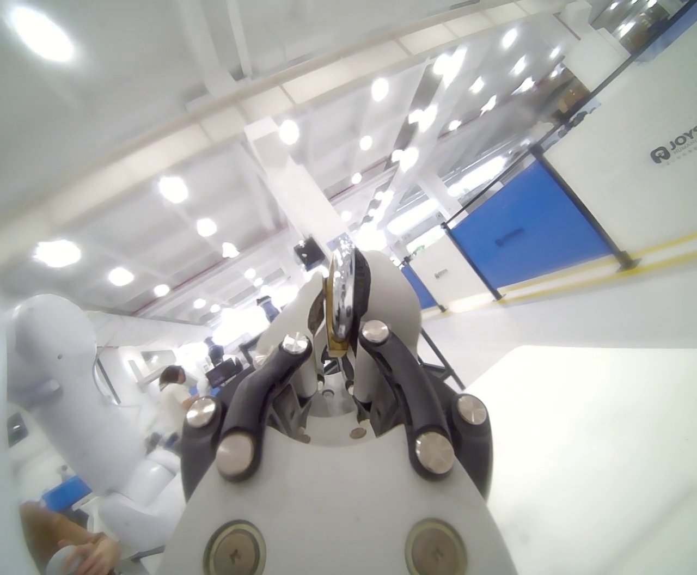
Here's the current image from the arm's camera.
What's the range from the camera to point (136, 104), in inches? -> 122.1
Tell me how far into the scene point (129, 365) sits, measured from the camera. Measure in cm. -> 604.6
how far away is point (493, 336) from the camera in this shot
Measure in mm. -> 2386
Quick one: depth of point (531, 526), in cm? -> 26.5
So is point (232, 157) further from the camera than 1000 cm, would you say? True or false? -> false
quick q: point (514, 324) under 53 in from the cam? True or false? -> false
